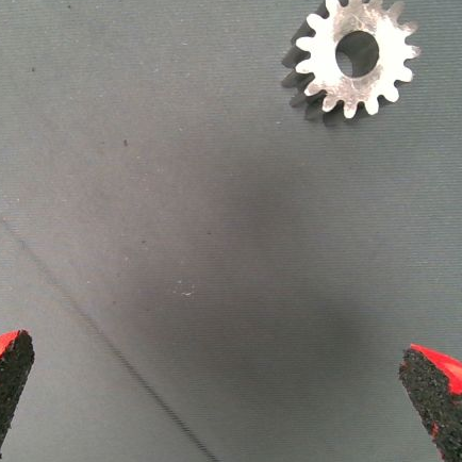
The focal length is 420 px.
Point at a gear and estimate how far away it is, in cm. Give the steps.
Location: (358, 18)
Endpoints: (310, 29), (408, 81)
Span in the image = √((408 − 310)² + (81 − 29)²) = 111 px
Physical span ≈ 3.8 cm
Distance = focal length × physical span ÷ span in the image = 420 × 3.8 ÷ 111 = 14.4 cm
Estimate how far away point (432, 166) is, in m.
0.17
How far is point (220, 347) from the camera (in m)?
0.19
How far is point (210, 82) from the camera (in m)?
0.17
